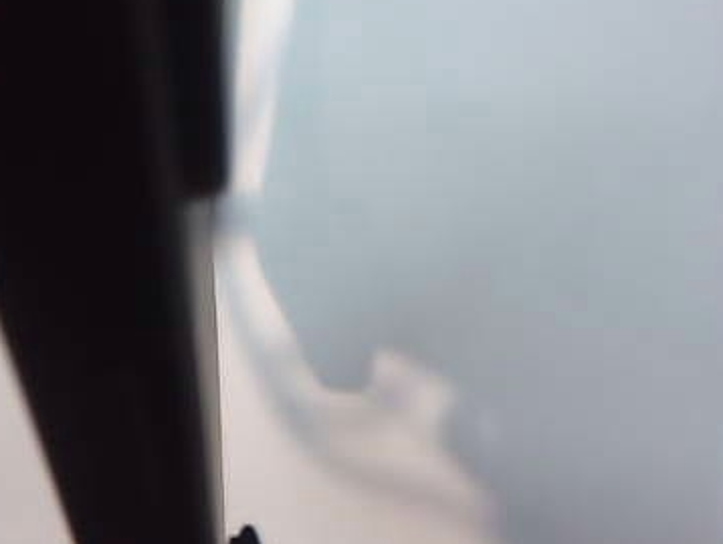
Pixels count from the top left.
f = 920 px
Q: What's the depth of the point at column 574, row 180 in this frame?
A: The point at column 574, row 180 sits about 22.1 centimetres away.
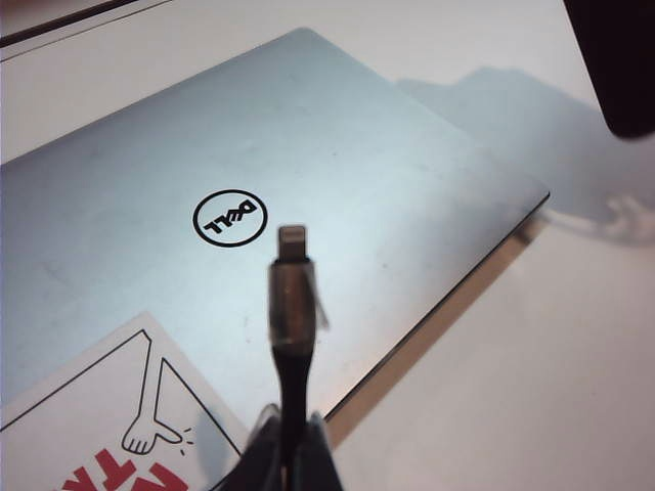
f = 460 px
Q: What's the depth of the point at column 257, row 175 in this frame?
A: The point at column 257, row 175 sits about 27.7 centimetres away.
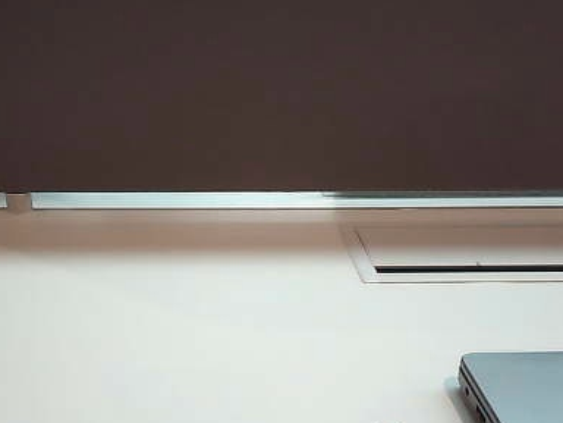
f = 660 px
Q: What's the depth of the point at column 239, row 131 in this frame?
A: The point at column 239, row 131 sits about 60.9 centimetres away.
